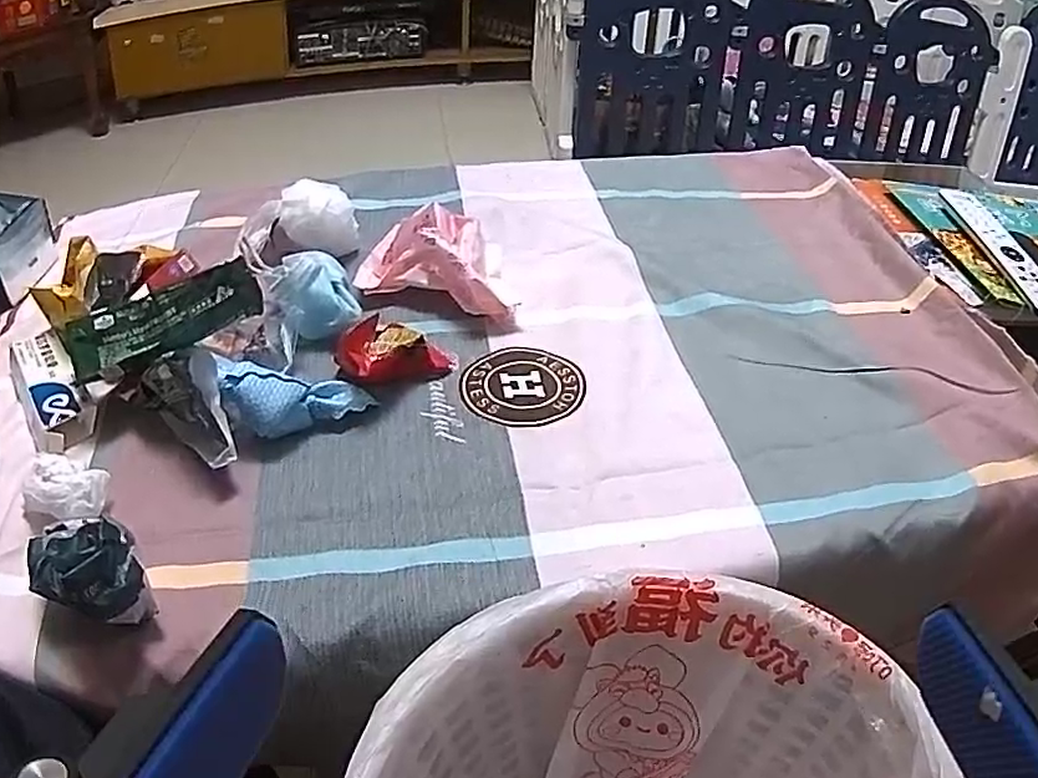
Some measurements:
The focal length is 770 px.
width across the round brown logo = 0.08m.
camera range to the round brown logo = 0.50m.
